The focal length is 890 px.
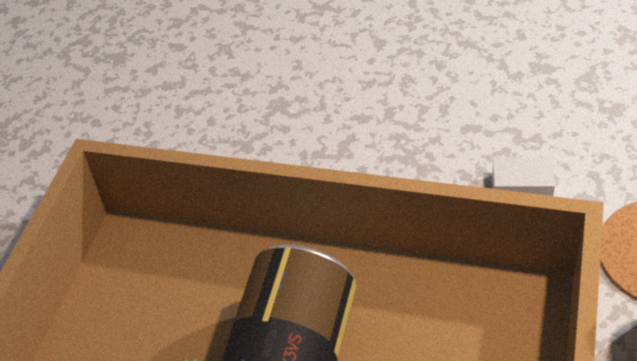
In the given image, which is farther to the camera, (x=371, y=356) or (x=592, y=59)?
(x=592, y=59)

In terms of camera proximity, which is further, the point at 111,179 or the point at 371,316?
the point at 111,179

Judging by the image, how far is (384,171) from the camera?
2.436ft

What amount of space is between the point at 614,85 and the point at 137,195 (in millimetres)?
422

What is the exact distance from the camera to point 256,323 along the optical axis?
0.57 metres

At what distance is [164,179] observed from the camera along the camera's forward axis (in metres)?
0.69

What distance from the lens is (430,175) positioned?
2.409 ft

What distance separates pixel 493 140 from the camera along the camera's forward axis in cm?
75.2

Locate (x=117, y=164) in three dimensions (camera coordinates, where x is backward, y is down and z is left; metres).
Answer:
(-0.692, -0.013, 0.157)

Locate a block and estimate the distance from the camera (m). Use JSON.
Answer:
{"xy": [524, 174], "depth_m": 0.697}

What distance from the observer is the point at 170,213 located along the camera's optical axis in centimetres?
72.7

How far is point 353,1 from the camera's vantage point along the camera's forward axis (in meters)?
0.89

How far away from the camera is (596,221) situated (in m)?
0.59

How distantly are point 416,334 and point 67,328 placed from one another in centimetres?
26.2

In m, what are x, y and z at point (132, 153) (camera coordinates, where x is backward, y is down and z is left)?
(-0.682, -0.021, 0.143)

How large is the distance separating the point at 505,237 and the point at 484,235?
0.01 meters

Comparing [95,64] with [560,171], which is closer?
[560,171]

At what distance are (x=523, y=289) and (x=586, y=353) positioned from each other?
120 millimetres
